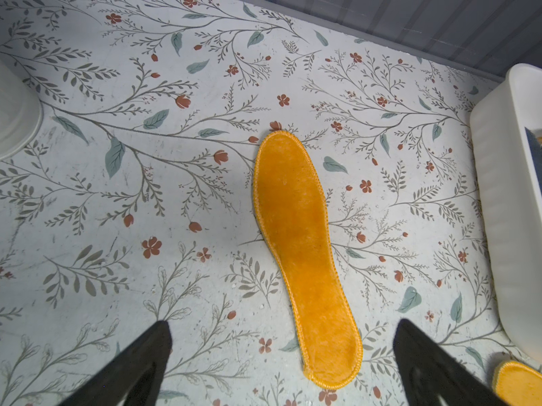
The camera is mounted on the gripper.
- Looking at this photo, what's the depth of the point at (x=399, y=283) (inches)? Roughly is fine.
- 10 in.
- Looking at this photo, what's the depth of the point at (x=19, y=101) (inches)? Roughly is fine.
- 8 in.
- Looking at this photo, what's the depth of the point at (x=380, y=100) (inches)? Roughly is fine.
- 13 in.
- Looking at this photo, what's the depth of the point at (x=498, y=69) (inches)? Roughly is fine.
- 16 in.
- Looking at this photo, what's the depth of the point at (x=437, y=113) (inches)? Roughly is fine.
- 13 in.
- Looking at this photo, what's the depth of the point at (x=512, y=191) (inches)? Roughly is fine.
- 10 in.
